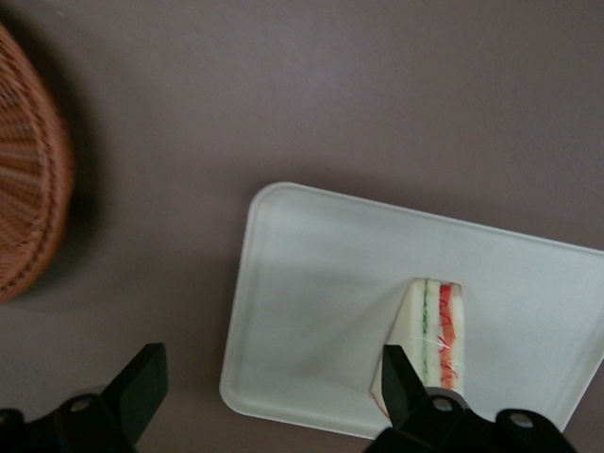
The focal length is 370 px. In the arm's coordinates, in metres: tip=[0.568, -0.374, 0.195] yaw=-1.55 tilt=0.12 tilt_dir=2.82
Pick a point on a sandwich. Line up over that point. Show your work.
Sandwich: at (437, 327)
Going straight down, the gripper lands at: (298, 231)
Gap right in the picture ≈ 0.126 m
Gap up in the picture ≈ -0.081 m
Picture right, in the arm's axes = (cos(yaw), sin(yaw)) = (cos(-1.55), sin(-1.55)) = (0.021, -1.000)
Picture up, in the arm's axes = (-sin(yaw), cos(yaw)) = (1.000, 0.021)
Move = gap right × picture right + gap up × picture up = 0.126 × (0.021, -1.000) + (-0.081) × (1.000, 0.021) = (-0.078, -0.128) m
Goal = tip + move = (0.568, -0.374) + (-0.078, -0.128) = (0.490, -0.502) m
Distance to move = √((-0.078)² + (-0.128)²) = 0.150 m
Already lined up (within 0.02 m)? 0.150 ≥ 0.02, so no
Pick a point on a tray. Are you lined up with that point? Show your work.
Tray: at (322, 284)
Going straight down, the gripper lands at: (298, 231)
Gap right in the picture ≈ 0.023 m
Gap up in the picture ≈ -0.055 m
Picture right, in the arm's axes = (cos(yaw), sin(yaw)) = (cos(-1.55), sin(-1.55)) = (0.021, -1.000)
Picture up, in the arm's axes = (-sin(yaw), cos(yaw)) = (1.000, 0.021)
Move = gap right × picture right + gap up × picture up = 0.023 × (0.021, -1.000) + (-0.055) × (1.000, 0.021) = (-0.055, -0.024) m
Goal = tip + move = (0.568, -0.374) + (-0.055, -0.024) = (0.513, -0.398) m
Distance to move = √((-0.055)² + (-0.024)²) = 0.060 m
Lined up (within 0.02 m)? 0.060 ≥ 0.02, so no
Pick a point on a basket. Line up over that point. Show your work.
Basket: at (29, 217)
Going straight down, the gripper lands at: (298, 231)
Gap right in the picture ≈ -0.249 m
Gap up in the picture ≈ 0.017 m
Picture right, in the arm's axes = (cos(yaw), sin(yaw)) = (cos(-1.55), sin(-1.55)) = (0.021, -1.000)
Picture up, in the arm's axes = (-sin(yaw), cos(yaw)) = (1.000, 0.021)
Move = gap right × picture right + gap up × picture up = -0.249 × (0.021, -1.000) + 0.017 × (1.000, 0.021) = (0.012, 0.249) m
Goal = tip + move = (0.568, -0.374) + (0.012, 0.249) = (0.580, -0.125) m
Distance to move = √(0.012² + 0.249²) = 0.249 m
Already lined up (within 0.02 m)? 0.249 ≥ 0.02, so no
